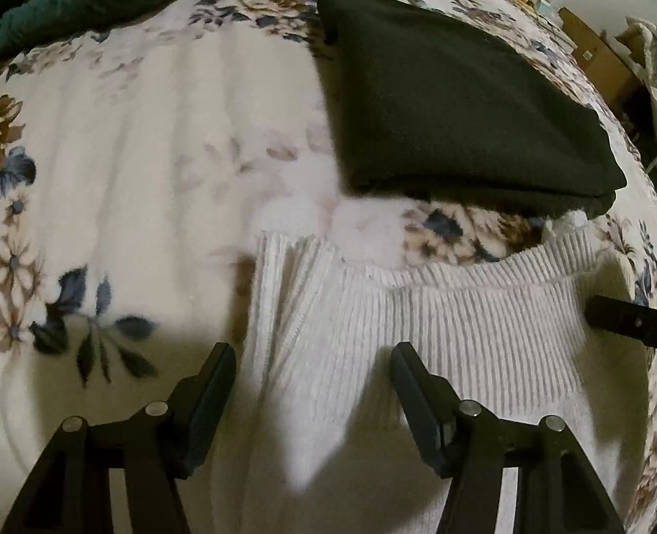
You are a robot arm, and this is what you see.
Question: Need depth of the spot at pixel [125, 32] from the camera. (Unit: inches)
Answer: 7.0 inches

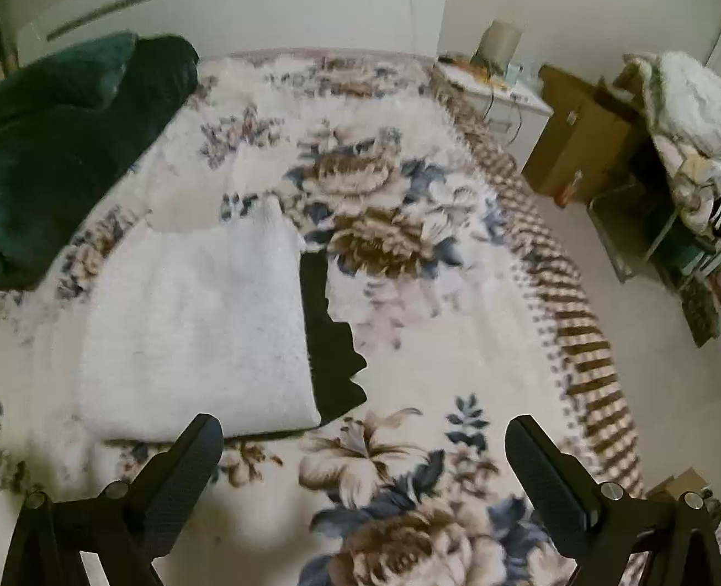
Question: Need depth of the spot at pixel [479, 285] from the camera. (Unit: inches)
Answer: 15.6 inches

